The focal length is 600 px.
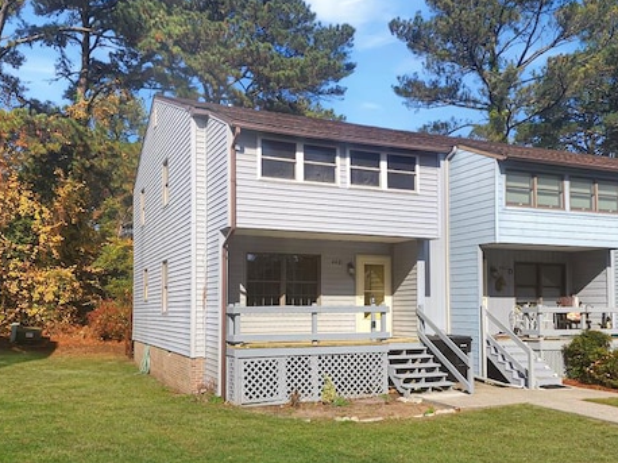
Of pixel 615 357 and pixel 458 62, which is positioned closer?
pixel 615 357

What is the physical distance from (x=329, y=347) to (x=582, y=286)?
355 inches

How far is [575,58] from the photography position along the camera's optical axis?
3037 cm

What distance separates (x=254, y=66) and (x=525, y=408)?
24018 mm

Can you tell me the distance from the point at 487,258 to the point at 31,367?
13243 mm

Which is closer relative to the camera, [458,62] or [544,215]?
[544,215]

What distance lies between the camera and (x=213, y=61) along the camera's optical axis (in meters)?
29.1

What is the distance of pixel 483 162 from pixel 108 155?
18631mm

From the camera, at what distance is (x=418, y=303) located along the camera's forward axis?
45.9ft

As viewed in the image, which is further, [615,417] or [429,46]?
[429,46]

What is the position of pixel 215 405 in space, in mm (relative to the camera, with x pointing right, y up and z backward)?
(-1694, -3154, -10693)

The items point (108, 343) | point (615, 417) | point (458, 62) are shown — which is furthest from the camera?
point (458, 62)

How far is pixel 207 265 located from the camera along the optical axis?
40.8 feet

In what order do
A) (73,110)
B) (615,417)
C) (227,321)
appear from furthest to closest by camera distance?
(73,110), (227,321), (615,417)

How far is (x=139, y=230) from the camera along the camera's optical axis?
19.6 meters

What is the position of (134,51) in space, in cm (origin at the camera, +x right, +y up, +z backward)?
(-910, 933, -3196)

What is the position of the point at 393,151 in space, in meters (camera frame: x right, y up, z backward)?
(1.94, 1.81, -13.71)

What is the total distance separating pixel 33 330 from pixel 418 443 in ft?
62.7

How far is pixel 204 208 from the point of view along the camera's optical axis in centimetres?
1274

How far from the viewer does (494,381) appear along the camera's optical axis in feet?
45.3

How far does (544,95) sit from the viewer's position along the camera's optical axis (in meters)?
31.7

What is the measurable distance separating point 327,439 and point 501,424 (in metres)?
2.90

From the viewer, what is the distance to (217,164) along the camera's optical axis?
12.2m
